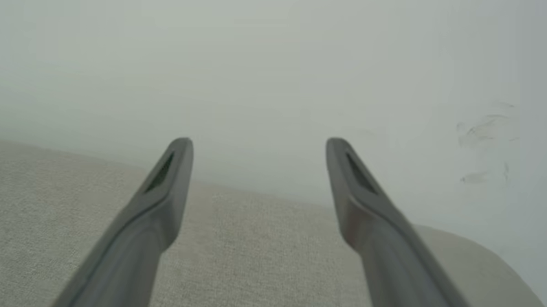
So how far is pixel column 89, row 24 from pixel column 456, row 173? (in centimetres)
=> Roughly 73.6 centimetres.
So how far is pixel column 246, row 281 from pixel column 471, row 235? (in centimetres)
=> Roughly 55.0 centimetres.
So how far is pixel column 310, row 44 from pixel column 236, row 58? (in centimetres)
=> Roughly 13.4 centimetres.
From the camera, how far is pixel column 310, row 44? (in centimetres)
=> Roughly 57.1 centimetres.
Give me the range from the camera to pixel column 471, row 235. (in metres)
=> Roughly 0.686 metres.
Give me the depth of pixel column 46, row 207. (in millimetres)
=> Roughly 362 millimetres.
